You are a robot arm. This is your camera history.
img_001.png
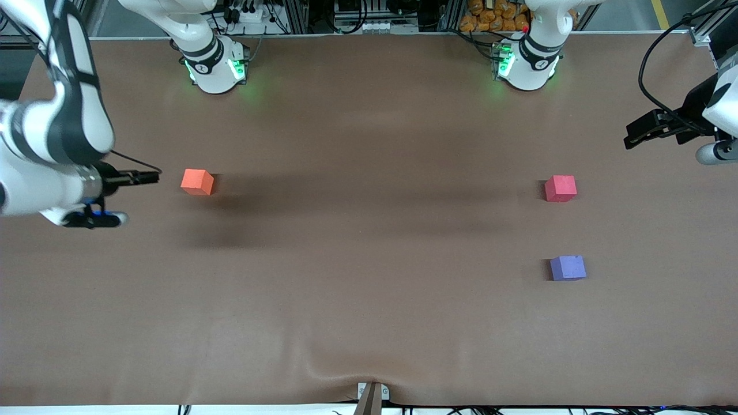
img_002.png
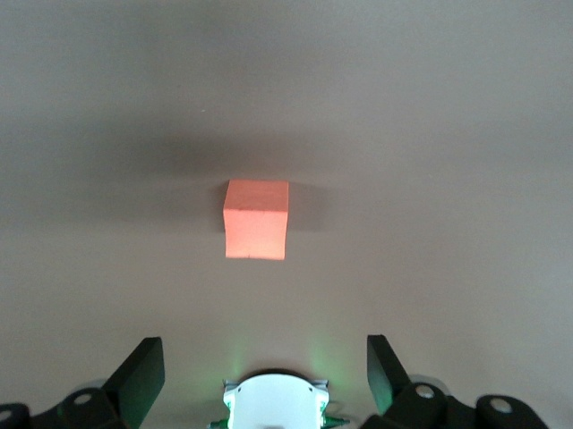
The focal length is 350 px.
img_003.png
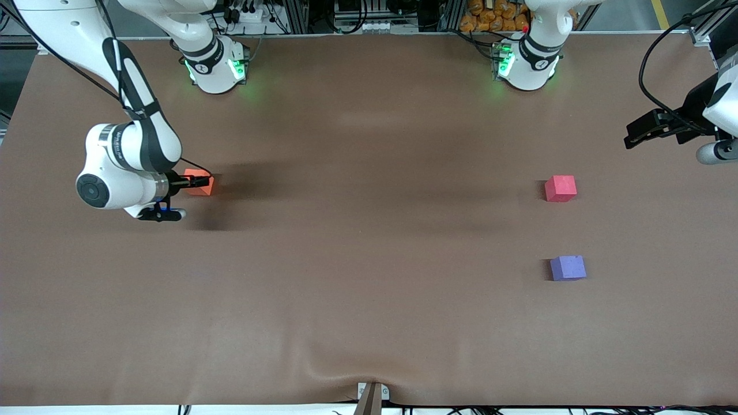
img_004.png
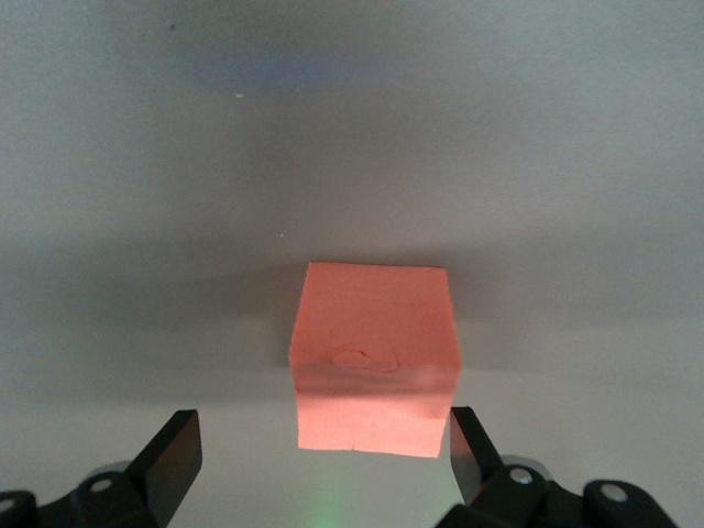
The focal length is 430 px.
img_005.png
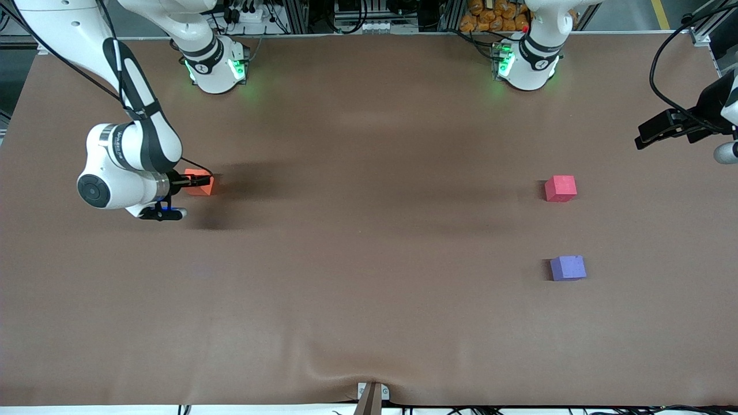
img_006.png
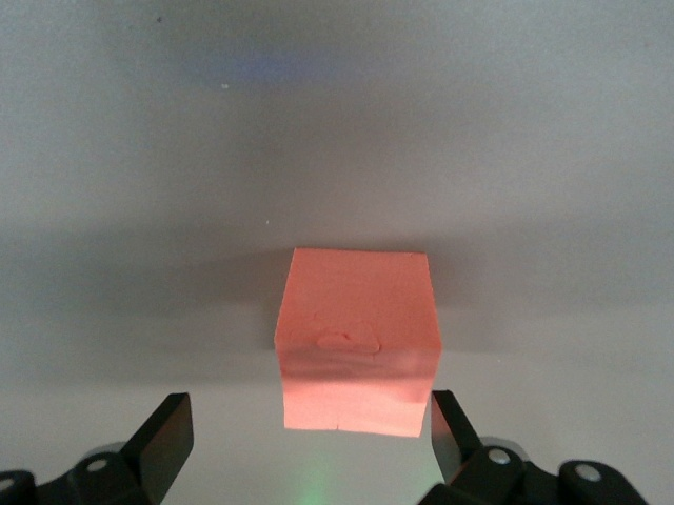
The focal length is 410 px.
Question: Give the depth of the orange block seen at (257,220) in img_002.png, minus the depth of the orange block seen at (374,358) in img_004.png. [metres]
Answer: 0.183 metres

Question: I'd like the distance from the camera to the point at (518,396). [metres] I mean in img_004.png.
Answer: 0.238 metres

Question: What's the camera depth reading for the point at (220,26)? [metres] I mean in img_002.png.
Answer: 0.283 metres

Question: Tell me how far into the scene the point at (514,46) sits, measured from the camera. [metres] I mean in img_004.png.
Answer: 0.139 metres

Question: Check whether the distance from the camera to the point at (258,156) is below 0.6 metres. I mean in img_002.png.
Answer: yep

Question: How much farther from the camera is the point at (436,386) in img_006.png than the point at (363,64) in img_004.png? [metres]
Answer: 0.099 metres

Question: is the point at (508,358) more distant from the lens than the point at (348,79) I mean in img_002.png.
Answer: yep

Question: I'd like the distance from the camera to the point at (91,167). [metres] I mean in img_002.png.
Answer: 0.362 metres

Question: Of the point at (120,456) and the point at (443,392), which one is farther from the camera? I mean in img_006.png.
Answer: the point at (443,392)

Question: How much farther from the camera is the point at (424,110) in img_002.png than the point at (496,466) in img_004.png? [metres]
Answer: 0.207 metres

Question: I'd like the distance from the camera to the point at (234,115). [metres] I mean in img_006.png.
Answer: 0.158 metres

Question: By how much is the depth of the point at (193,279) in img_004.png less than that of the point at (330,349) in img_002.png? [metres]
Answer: 0.342 metres

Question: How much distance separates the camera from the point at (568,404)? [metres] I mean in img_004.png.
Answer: 0.239 metres

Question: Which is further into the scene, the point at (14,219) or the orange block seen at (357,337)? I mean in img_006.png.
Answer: the point at (14,219)

